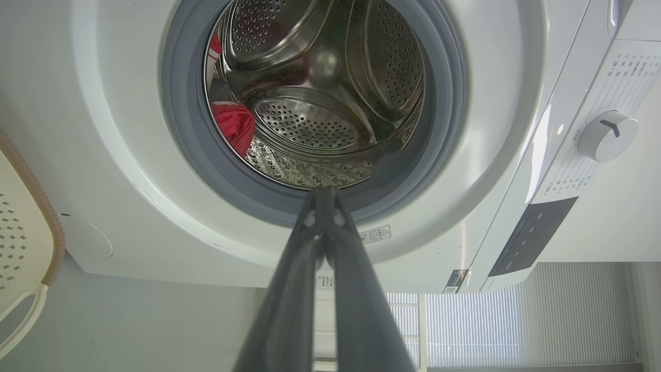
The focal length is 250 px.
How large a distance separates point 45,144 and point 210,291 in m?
0.880

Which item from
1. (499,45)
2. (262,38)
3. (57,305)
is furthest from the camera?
(262,38)

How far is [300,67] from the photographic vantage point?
634 mm

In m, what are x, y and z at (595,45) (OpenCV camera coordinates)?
(0.257, -0.130, 0.226)

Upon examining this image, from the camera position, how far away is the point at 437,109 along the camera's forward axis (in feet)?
0.932

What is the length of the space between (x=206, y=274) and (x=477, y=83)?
1.619ft

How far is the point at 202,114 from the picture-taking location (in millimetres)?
354

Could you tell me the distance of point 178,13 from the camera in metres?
0.244

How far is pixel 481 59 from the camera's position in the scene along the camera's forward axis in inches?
10.01

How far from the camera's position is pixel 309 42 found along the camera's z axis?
0.597m

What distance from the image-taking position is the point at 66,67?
0.847ft

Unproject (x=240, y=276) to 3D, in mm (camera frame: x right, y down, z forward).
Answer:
(-151, 169, 440)

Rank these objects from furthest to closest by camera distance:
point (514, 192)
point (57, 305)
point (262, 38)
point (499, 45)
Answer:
point (262, 38) → point (57, 305) → point (514, 192) → point (499, 45)

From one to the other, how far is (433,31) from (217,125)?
32.8cm

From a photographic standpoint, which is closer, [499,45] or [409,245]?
[499,45]

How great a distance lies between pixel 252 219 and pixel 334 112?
0.412 metres

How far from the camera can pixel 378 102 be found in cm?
64.9

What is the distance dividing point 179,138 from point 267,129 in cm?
42.6

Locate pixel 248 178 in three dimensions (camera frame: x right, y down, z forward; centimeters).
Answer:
(-12.6, -0.2, 40.3)

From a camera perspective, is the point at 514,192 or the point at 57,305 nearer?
the point at 514,192

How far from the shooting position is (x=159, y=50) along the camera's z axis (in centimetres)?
26.6

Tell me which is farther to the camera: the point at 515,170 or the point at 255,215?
the point at 255,215

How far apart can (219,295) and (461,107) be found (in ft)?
3.916
